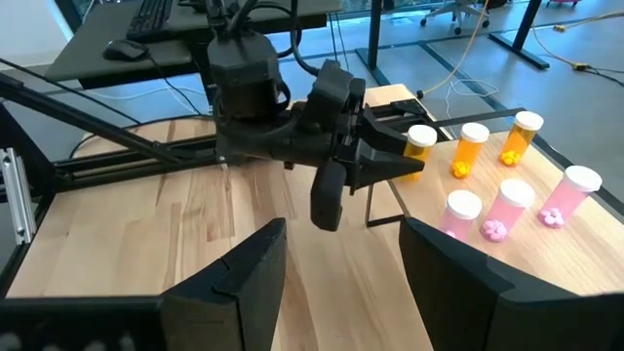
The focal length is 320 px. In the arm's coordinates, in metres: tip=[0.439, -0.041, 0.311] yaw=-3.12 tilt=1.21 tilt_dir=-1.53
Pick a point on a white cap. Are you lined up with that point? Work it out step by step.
White cap: at (464, 204)
Going straight down, the gripper lands: below the picture
Offset right in the picture ≈ 0.105 m
Offset up in the picture ≈ 0.109 m
Picture right, in the arm's axes = (cos(yaw), sin(yaw)) = (cos(-3.12), sin(-3.12)) = (-1.000, -0.022)
Picture up, in the arm's axes = (-sin(yaw), cos(yaw)) = (0.022, -1.000)
Move = offset right × picture right + offset up × picture up = 0.105 × (-1.000, -0.022) + 0.109 × (0.022, -1.000) = (-0.103, -0.111) m
New position = tip + move = (0.439, -0.041) + (-0.103, -0.111) = (0.336, -0.152) m
Length of the move = √((-0.103)² + (-0.111)²) = 0.151 m
Lined up (within 0.02 m)? 0.151 ≥ 0.02, so no
